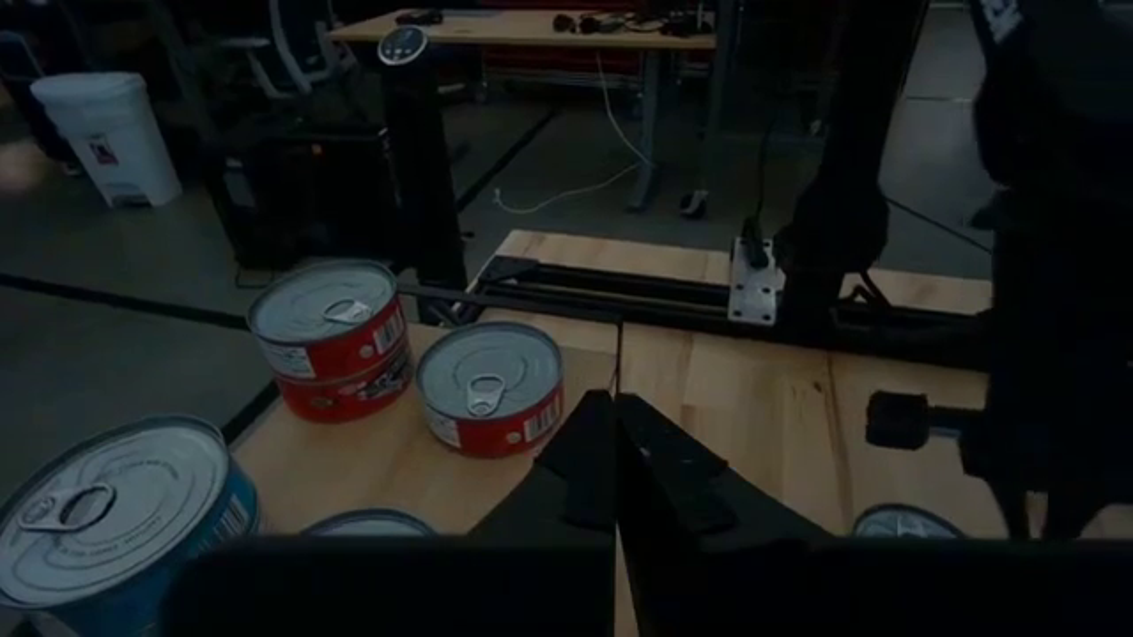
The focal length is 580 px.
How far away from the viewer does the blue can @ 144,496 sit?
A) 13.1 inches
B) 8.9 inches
B

